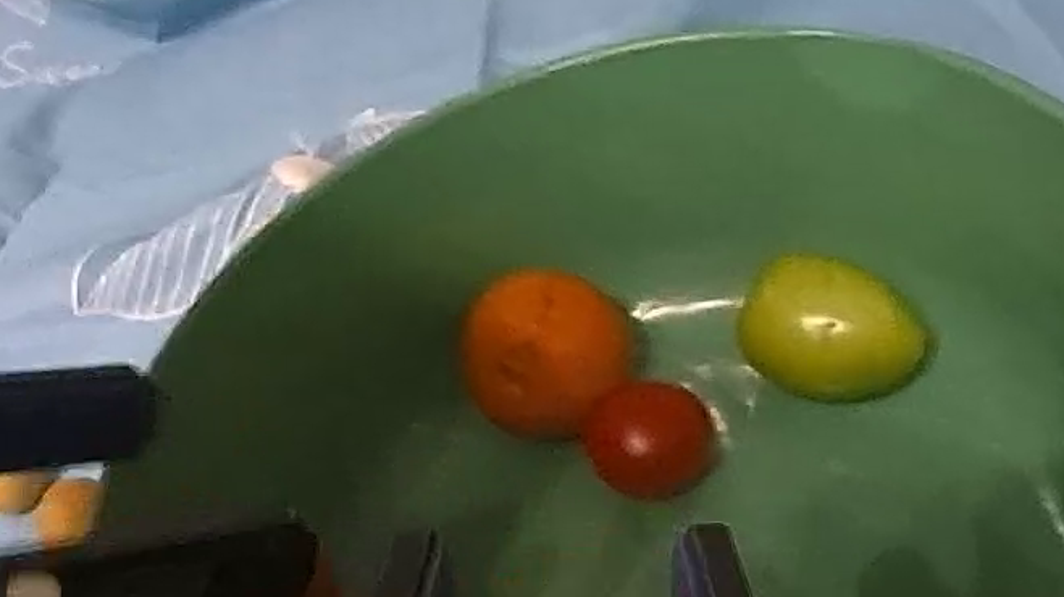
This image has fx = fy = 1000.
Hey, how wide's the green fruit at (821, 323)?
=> It measures about 4.2 cm.
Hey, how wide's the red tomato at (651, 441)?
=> It measures about 2.9 cm.
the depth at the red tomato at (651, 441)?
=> The red tomato at (651, 441) sits about 22.1 cm away.
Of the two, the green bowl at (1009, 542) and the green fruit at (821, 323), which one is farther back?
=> the green fruit
